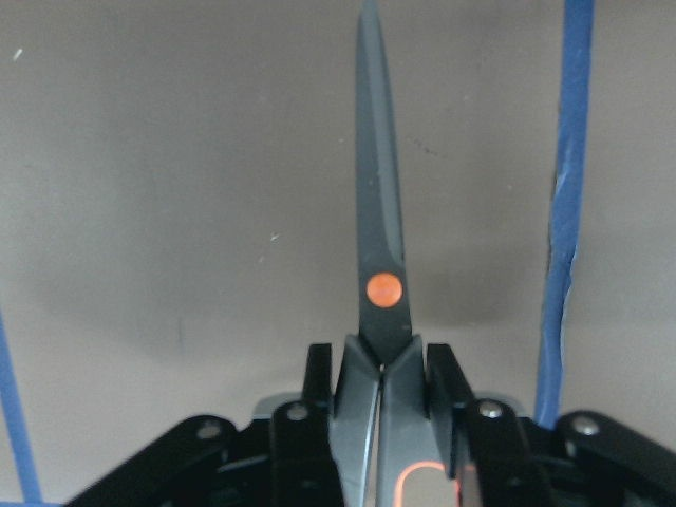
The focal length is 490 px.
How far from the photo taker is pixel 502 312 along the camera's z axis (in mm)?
195

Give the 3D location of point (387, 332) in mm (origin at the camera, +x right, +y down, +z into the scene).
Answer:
(13, 23, 143)

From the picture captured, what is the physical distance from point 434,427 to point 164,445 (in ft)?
0.24

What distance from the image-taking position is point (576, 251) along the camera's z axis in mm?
189

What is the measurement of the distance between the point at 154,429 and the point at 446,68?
0.20 m

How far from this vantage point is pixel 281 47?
0.19 m

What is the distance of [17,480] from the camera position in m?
0.24

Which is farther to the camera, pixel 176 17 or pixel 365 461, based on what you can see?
pixel 176 17

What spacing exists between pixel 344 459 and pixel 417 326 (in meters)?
0.08

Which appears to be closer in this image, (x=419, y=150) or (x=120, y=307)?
(x=419, y=150)

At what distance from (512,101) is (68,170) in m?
0.18

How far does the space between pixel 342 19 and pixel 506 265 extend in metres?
0.11

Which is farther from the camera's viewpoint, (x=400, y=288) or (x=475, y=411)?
(x=400, y=288)

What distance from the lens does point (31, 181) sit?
0.671 feet

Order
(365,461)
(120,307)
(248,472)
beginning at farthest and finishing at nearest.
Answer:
1. (120,307)
2. (365,461)
3. (248,472)

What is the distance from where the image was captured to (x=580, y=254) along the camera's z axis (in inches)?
7.45

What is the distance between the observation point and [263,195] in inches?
7.71

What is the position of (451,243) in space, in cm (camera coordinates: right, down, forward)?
(4.3, -0.4, 19.3)

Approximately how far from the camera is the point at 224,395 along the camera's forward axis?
21.2 centimetres

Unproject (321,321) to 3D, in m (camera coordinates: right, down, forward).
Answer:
(-0.009, 0.029, 0.203)

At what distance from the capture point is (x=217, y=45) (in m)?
0.19

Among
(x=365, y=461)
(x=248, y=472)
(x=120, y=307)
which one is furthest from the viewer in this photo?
(x=120, y=307)

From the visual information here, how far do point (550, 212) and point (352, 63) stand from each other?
0.10 metres
